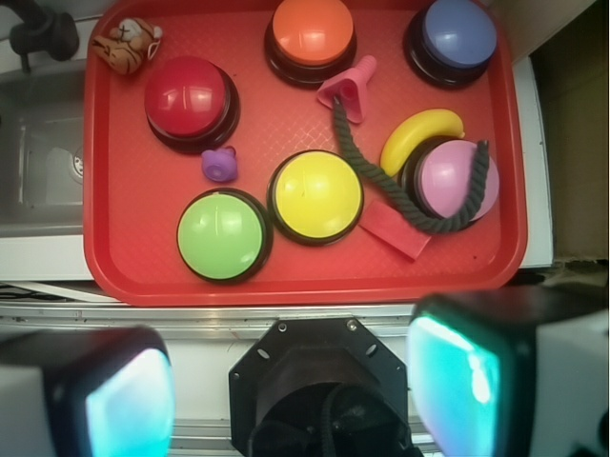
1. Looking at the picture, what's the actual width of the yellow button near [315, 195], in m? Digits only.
0.082
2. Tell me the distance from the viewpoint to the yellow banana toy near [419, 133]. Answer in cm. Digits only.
26.9
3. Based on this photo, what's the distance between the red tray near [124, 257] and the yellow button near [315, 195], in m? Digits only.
0.186
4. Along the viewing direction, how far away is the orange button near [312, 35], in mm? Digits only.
261
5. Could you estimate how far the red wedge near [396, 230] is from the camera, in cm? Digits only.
28.1
